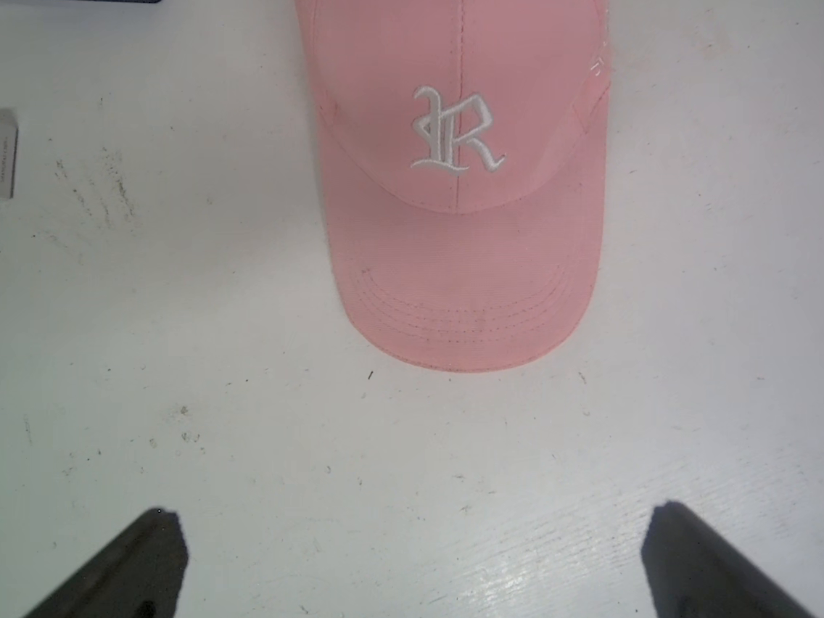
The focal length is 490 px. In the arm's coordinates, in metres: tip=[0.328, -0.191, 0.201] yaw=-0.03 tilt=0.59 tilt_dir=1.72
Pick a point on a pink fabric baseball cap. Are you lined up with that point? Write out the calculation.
Pink fabric baseball cap: pixel (455, 48)
Spot straight below the gripper: (455, 384)
Offset right in the image ≈ 0.006 m
Offset up in the image ≈ 0.138 m
Image right, in the arm's axes = (cos(yaw), sin(yaw)) = (cos(-0.03), sin(-0.03)) = (1.000, -0.030)
Image up, in the arm's axes = (-sin(yaw), cos(yaw)) = (0.030, 1.000)
Move = offset right × image right + offset up × image up = 0.006 × (1.000, -0.030) + 0.138 × (0.030, 1.000) = (0.010, 0.138) m
Target = tip + move = (0.328, -0.191) + (0.010, 0.138) = (0.338, -0.053) m
Length of the move = √(0.010² + 0.138²) = 0.138 m
Lined up (within 0.02 m)? 0.138 ≥ 0.02, so no
